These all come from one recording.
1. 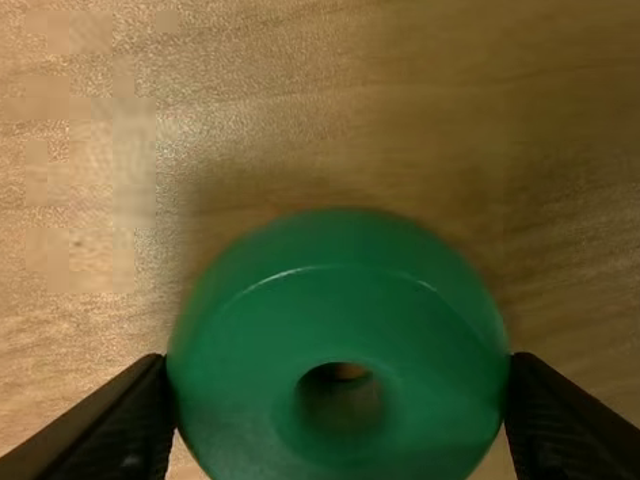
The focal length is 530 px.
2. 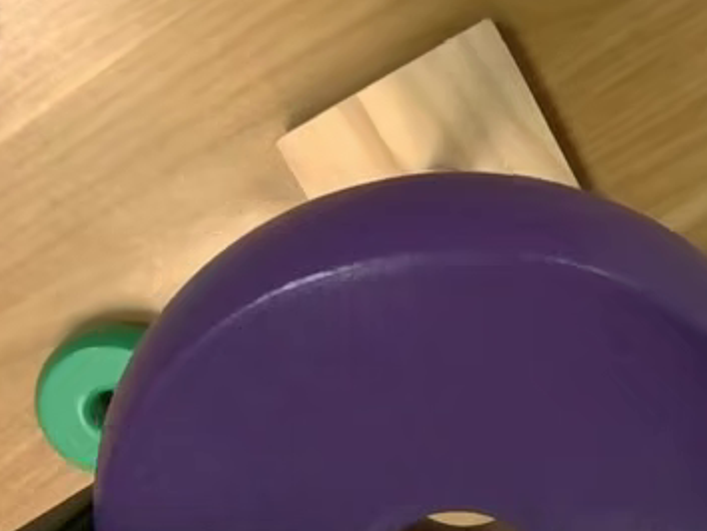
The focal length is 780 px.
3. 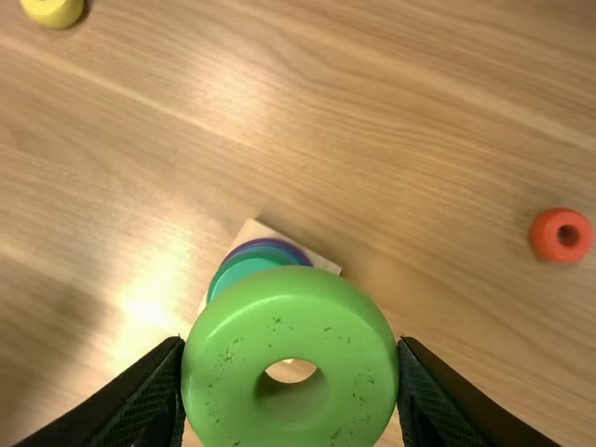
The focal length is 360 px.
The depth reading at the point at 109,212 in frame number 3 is twelve inches.
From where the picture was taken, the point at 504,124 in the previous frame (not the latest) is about ten inches away.
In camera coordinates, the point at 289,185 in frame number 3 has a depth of twelve inches.
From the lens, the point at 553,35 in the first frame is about three inches away.
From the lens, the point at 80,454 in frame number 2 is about twelve inches away.
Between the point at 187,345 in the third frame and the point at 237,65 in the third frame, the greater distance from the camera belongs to the point at 237,65 in the third frame.
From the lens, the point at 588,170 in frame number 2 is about eleven inches away.
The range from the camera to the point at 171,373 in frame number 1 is three inches.
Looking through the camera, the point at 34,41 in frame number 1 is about three inches away.
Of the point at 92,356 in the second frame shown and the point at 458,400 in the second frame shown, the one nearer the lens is the point at 458,400 in the second frame shown.
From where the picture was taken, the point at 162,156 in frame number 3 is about twelve inches away.
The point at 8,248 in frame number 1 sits four inches from the camera.
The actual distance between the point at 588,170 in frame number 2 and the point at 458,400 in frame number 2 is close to nine inches.
